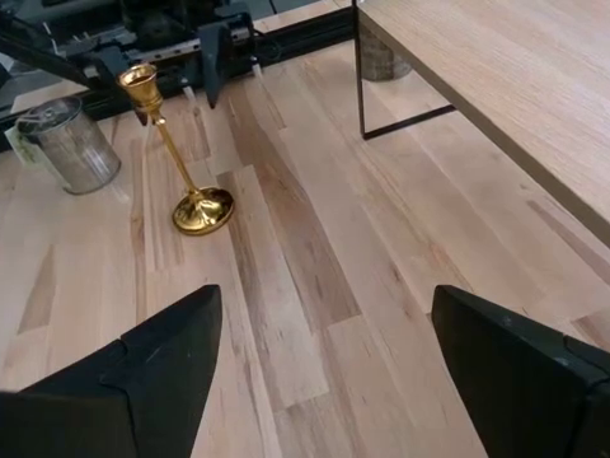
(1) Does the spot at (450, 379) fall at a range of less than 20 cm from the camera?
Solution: no
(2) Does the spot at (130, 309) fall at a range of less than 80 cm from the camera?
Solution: yes
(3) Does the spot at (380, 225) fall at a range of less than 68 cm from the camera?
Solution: yes
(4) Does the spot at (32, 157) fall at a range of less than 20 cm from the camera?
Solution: no
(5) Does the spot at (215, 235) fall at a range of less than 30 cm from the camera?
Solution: no
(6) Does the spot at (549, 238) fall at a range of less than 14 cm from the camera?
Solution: no
